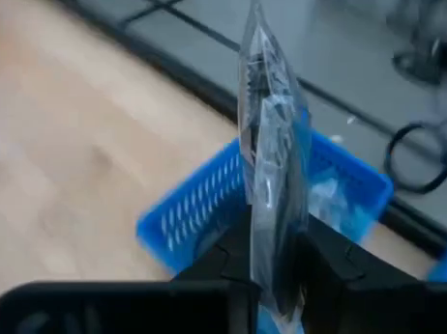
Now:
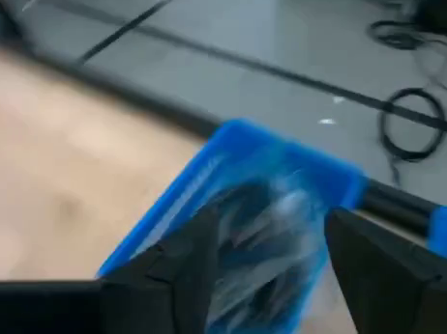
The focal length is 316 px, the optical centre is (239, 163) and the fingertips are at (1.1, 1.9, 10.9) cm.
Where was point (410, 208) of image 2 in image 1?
[429, 228]
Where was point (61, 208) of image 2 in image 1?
[94, 159]
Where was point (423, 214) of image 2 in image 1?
[439, 234]
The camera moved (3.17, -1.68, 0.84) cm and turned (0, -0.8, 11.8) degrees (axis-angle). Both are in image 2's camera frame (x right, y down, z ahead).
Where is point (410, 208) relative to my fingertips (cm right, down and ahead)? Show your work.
Same point in image 1: (429, 228)
Lens distortion: small
With the camera's turn undone = (429, 228) rotated by (0, 0.8, -11.8) degrees = (444, 188)
Parallax in x = 444 - 410 = 34 px
Pixels from centre = 444 - 239 = 205 px
Depth = (focal length * move right - pixels from centre * move ahead) / parallax = (316 * 3.17 - 205 * 0.84) / 34 = (1001.72 - 172.2) / 34 = 829.52 / 34 = 24.4 cm
Right of the camera ~ 13.4 cm
Down from the camera ~ 3.6 cm
Offset = (right, down, depth) - fingertips = (13.4, 3.6, 24.4) - (1.1, 1.9, 10.9) = (12.3, 1.7, 13.5) cm
Between the fingers? no
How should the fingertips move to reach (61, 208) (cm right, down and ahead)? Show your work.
Same point in image 1: (94, 159)
Lens distortion: small
With the camera's turn undone = (94, 159) rotated by (0, 0.8, -11.8) degrees = (102, 188)
Parallax in x = 102 - 61 = 41 px
Pixels from centre = 102 - 239 = -137 px
Depth = (focal length * move right - pixels from centre * move ahead) / parallax = (316 * 3.17 - (-137) * 0.84) / 41 = (1001.72 - (-115.08)) / 41 = 1116.8 / 41 = 27.2 cm
Right of the camera = (x - centre x) * depth / focal length = (61 - 239) * 27.2 / 316 = -15.3 cm
Down from the camera = (y - centre y) * depth / focal length = (208 - 163) * 27.2 / 316 = 3.9 cm
Offset = (right, down, depth) - fingertips = (-15.3, 3.9, 27.2) - (1.1, 1.9, 10.9) = (-16.4, 2.0, 16.3) cm
Between the fingers? no
